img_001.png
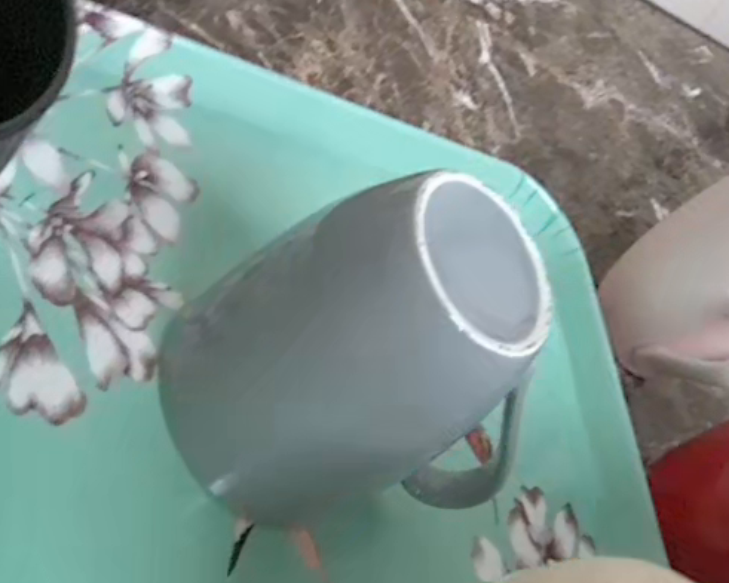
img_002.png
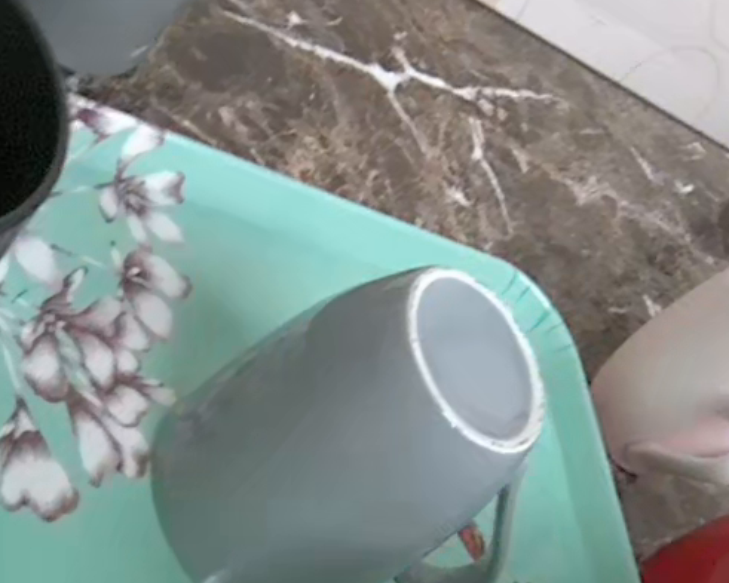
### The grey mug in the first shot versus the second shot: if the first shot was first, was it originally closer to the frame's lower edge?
no

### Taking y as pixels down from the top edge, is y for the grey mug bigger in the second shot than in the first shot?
yes

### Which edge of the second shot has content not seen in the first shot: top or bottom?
top

